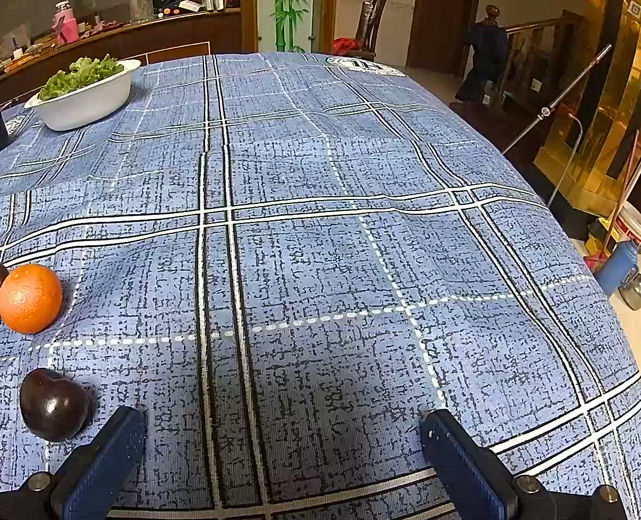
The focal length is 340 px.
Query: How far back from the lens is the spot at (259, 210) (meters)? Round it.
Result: About 0.18 m from the camera.
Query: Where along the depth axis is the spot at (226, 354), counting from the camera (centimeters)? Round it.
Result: 12 cm, roughly.
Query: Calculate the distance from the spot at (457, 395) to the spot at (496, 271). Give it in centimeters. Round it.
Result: Looks like 8 cm.
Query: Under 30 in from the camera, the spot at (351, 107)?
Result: Yes
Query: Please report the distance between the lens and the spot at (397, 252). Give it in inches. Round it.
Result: About 7 in from the camera.
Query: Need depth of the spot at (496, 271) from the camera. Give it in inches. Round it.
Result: 7 in or so.
